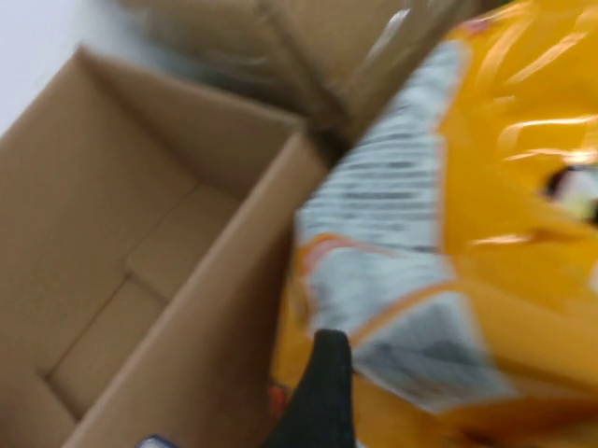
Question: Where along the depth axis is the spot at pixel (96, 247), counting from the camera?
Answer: The depth is 0.43 m.

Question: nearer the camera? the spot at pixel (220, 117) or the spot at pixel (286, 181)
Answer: The closer one is the spot at pixel (286, 181).

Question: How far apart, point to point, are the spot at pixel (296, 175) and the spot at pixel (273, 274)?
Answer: approx 0.05 m

